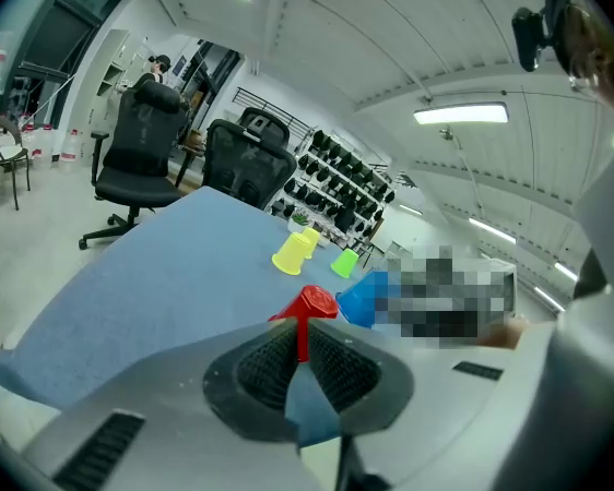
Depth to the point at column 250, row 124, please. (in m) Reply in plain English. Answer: Relative to the camera, the point at column 250, row 124 sits at a depth of 0.632m.
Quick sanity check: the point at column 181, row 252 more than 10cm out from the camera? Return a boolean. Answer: true
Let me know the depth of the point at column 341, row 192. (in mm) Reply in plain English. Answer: The point at column 341, row 192 lies at roughly 2754mm from the camera.
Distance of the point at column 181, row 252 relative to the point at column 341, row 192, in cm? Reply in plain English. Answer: The direct distance between the point at column 341, row 192 and the point at column 181, row 252 works out to 281.4cm.
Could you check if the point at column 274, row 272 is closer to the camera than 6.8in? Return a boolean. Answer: false
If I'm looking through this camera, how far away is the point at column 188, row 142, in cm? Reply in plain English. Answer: From where the picture was taken, the point at column 188, row 142 is about 393.4cm away.
